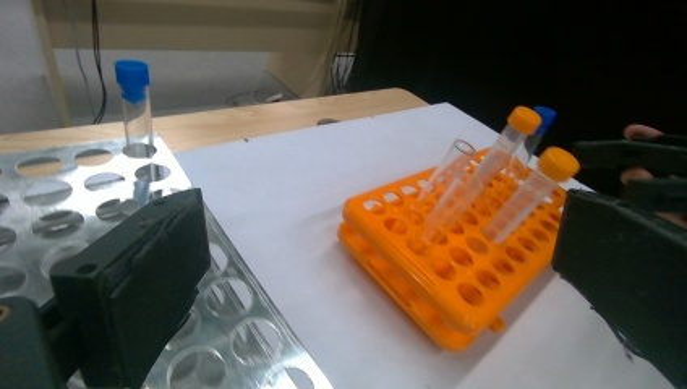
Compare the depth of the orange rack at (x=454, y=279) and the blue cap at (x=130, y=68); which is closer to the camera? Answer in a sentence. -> From the camera's viewpoint, the closer of the orange rack at (x=454, y=279) and the blue cap at (x=130, y=68) is the blue cap.
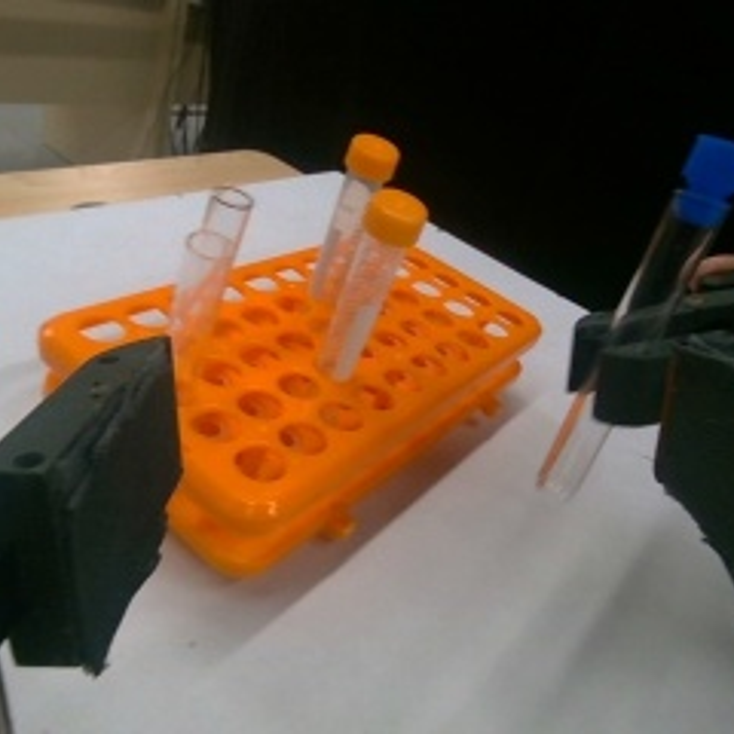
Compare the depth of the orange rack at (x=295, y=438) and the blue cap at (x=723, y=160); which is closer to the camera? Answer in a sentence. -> From the camera's viewpoint, the closer of the orange rack at (x=295, y=438) and the blue cap at (x=723, y=160) is the blue cap.
